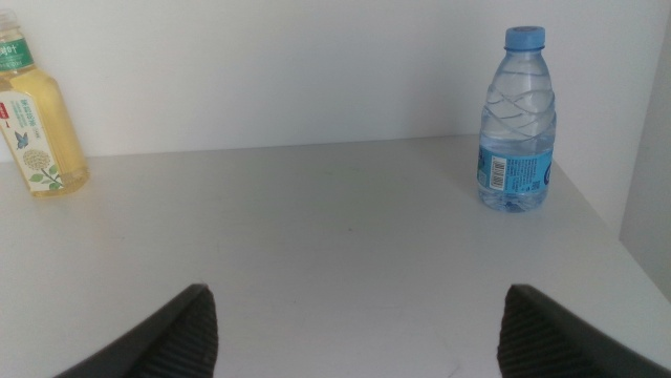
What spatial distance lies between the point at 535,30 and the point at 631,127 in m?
0.331

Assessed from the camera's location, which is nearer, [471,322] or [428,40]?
[471,322]

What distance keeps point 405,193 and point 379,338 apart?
214mm

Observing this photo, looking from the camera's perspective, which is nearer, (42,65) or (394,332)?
(394,332)

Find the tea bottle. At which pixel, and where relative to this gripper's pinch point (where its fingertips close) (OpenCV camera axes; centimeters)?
[38,125], offset (-33.6, -10.7, 42.0)

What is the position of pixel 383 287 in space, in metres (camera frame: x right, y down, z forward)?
(0.043, 0.075, 0.374)

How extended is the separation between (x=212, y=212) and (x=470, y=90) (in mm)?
356

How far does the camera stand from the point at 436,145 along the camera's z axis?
0.619 m

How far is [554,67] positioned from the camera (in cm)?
58.7

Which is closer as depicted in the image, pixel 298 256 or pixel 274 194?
pixel 298 256

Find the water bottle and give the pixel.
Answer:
(516,125)

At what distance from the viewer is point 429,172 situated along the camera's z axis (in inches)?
21.65

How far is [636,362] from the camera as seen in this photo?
7.9cm

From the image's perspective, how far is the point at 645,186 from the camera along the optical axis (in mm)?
632

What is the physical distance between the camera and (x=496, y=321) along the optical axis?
0.332m

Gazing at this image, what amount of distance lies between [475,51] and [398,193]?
21.5cm

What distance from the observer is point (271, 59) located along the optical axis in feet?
1.947

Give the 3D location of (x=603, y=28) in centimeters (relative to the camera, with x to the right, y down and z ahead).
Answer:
(32.4, -19.2, 56.1)

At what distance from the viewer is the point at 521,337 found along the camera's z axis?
0.106 meters
